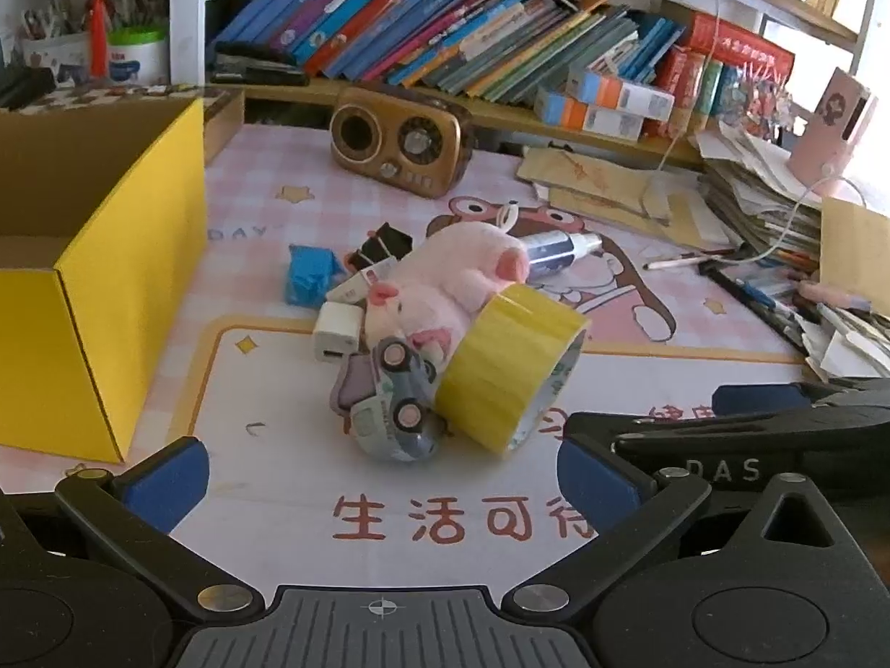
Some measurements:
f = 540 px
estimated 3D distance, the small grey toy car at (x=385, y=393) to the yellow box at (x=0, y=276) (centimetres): 17.3
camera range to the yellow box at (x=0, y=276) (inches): 6.4
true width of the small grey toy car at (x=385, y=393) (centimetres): 4.9
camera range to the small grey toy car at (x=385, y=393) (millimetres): 247
